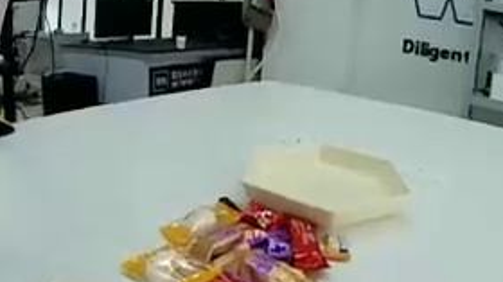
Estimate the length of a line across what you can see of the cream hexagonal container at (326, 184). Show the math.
Real size ≈ 19.1 cm
Edges: (244, 171), (406, 204)
Apparent size = √((406 - 244)² + (204 - 171)²) = 165 px
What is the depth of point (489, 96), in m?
1.966
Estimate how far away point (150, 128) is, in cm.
68.3
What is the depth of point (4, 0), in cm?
63.9
